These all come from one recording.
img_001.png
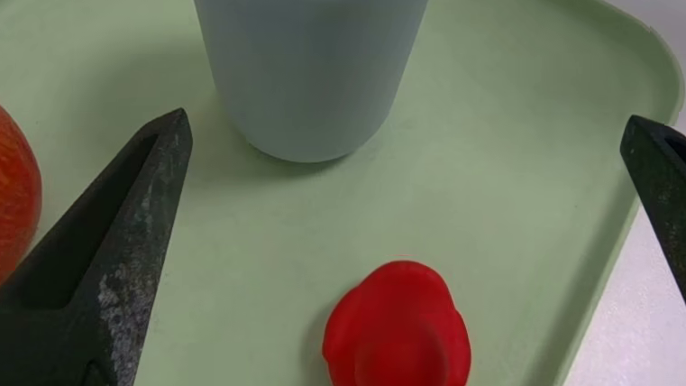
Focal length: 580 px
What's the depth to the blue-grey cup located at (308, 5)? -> That's 128mm.
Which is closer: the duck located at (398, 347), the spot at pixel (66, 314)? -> Should be the spot at pixel (66, 314).
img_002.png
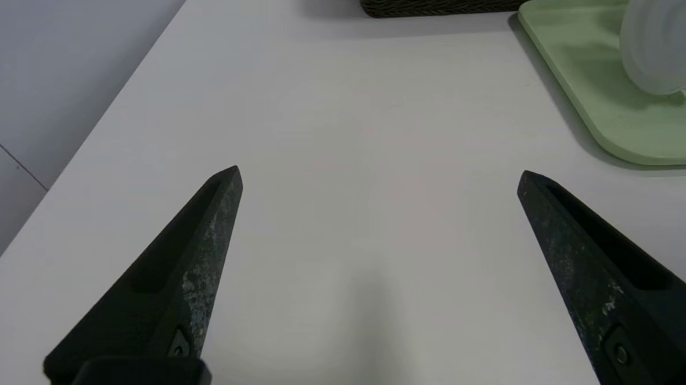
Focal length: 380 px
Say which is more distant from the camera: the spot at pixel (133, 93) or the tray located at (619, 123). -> The spot at pixel (133, 93) is further.
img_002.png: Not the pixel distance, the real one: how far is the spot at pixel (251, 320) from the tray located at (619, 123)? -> About 310mm.
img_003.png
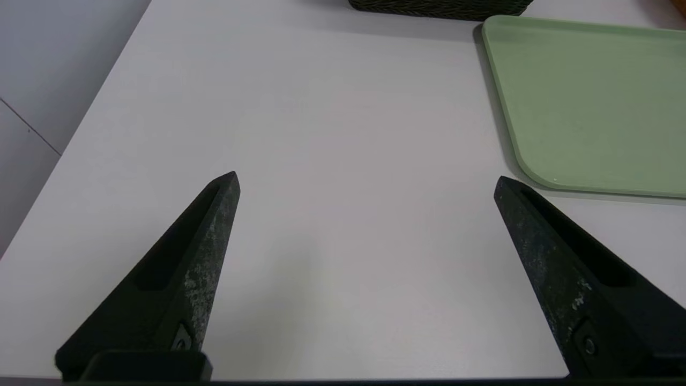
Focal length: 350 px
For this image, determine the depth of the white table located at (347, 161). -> Estimated at 326mm.
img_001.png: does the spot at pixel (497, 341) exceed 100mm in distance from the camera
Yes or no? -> yes
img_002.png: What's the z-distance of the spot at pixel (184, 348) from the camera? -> Looks like 78mm.
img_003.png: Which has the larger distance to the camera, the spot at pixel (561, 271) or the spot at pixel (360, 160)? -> I think the spot at pixel (360, 160).
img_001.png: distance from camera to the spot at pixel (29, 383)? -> About 66mm from the camera.
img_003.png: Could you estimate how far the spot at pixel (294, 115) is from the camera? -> Close to 352mm.
